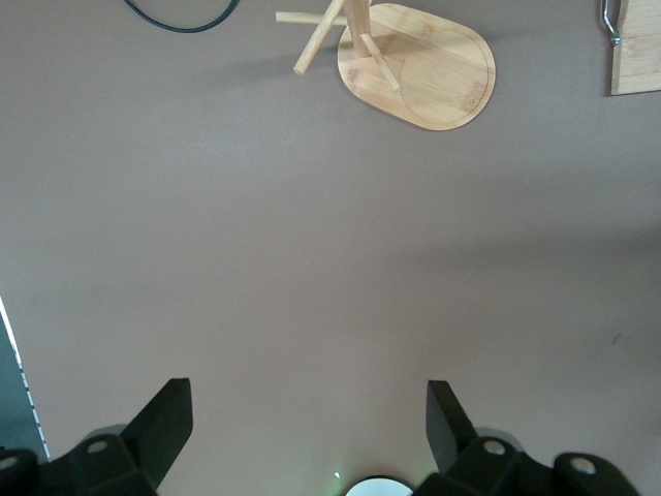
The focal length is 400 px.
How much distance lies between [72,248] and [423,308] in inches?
23.49

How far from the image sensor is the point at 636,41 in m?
0.505

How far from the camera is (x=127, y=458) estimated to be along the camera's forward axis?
99mm

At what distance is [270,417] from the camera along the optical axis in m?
0.713

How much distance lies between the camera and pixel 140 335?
2.302 ft

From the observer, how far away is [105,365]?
0.724 meters

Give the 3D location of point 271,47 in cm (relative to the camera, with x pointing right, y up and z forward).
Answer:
(-9.0, 29.4, 56.9)

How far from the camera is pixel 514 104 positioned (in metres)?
0.552

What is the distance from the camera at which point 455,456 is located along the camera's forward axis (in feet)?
0.377

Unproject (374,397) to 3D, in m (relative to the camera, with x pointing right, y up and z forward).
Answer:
(0.069, -0.247, 0.681)

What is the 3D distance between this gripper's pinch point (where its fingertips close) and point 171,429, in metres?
0.054

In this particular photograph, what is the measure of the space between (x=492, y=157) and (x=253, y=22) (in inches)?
15.38

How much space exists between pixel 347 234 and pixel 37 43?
55.2 centimetres

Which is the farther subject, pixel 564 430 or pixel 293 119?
pixel 564 430

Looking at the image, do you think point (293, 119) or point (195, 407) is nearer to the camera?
point (293, 119)

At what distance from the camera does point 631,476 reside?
0.663 m

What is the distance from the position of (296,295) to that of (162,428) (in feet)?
1.727

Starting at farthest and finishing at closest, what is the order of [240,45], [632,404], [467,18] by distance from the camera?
[632,404] → [240,45] → [467,18]

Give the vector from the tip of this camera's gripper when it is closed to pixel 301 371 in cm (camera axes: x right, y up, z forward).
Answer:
(-4.6, -14.1, 52.0)

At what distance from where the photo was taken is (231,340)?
684 mm

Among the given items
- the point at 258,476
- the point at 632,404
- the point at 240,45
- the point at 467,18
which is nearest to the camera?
the point at 467,18

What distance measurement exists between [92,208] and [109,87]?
0.194 m

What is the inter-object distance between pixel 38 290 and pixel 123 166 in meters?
0.286

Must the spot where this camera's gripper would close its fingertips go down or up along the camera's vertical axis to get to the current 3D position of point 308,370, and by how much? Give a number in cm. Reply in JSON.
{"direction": "down", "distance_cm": 13.9}

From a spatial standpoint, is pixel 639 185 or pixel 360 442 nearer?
pixel 639 185

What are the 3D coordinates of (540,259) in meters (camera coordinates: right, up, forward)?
(0.310, -0.011, 0.597)

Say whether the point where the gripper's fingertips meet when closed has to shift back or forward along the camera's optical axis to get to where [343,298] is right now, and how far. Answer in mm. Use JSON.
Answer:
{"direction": "forward", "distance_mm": 480}
